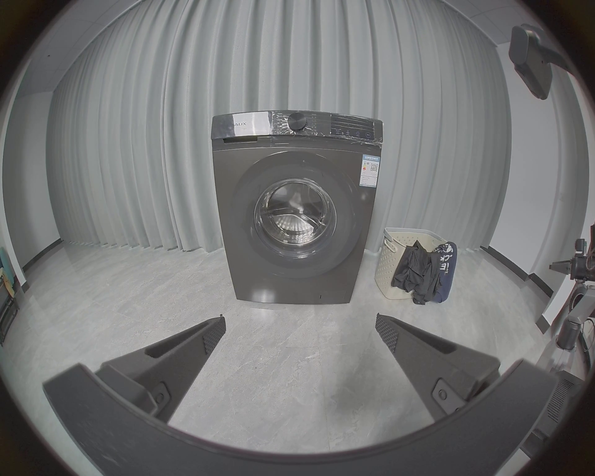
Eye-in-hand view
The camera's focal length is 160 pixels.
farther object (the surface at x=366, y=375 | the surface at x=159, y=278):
The surface at x=159, y=278
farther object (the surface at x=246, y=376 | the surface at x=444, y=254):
The surface at x=444, y=254
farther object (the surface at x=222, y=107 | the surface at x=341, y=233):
The surface at x=222, y=107
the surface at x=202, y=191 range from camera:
40.8 inches
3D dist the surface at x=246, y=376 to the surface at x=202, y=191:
44.7 inches
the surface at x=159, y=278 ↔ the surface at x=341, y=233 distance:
46.8 inches
